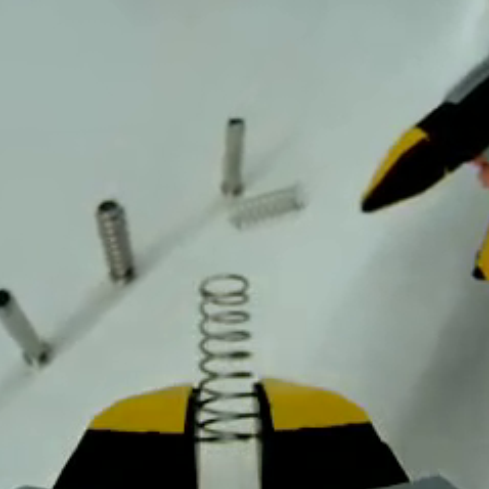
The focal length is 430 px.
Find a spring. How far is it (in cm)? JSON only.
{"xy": [256, 209], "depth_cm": 28.6}
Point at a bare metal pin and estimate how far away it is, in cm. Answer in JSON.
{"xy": [234, 154], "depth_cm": 28.2}
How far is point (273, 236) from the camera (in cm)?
27.8
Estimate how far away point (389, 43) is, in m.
0.519
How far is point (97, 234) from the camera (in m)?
0.275
